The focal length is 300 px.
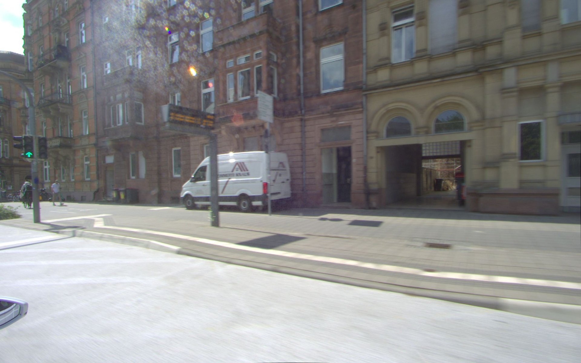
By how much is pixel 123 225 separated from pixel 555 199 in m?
13.3

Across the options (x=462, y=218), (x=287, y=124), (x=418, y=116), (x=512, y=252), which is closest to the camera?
(x=512, y=252)

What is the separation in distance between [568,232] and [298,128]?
10.0m

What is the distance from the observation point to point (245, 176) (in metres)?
12.7

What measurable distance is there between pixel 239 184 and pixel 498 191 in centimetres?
957

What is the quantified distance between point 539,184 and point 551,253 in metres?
5.16

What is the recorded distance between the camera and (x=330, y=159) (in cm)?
1487

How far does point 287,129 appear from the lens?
14297 millimetres

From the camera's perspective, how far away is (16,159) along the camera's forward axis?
3922 cm

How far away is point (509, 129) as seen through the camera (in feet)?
31.7

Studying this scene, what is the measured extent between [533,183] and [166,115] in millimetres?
11246

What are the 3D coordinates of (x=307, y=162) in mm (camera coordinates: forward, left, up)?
(14045, -809, 1102)

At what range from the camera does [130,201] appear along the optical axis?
20.2m

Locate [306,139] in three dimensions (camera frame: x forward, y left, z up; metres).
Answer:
(14.06, -0.72, 2.15)

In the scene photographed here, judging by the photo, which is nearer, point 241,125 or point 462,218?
point 462,218

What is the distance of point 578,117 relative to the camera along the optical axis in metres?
8.64

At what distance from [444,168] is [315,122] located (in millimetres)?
32471

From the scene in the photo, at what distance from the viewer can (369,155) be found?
12554 millimetres

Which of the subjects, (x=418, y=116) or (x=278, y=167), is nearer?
(x=418, y=116)

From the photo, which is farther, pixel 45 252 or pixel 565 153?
pixel 565 153

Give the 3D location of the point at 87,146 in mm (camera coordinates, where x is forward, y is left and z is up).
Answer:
(24659, 16874, 3265)

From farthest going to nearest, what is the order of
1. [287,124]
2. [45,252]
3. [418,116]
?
[287,124] > [418,116] > [45,252]

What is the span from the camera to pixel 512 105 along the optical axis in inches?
380
